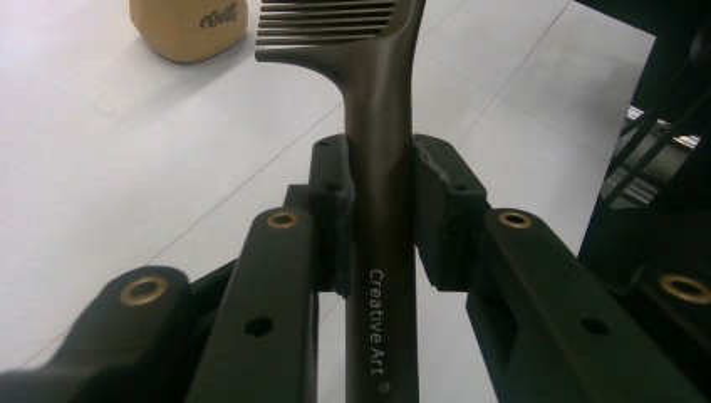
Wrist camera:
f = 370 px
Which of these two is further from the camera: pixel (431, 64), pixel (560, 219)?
Pixel (431, 64).
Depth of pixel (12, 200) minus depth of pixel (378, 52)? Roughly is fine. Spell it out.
Eleven centimetres.
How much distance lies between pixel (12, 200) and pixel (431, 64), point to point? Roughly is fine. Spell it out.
Thirty-two centimetres.
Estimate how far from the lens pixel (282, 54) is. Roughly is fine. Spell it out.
Ten centimetres.
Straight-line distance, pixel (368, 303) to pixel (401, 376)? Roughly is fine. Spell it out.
Two centimetres.
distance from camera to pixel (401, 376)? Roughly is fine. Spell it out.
Eight centimetres.
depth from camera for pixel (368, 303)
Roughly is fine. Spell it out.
Nine centimetres.
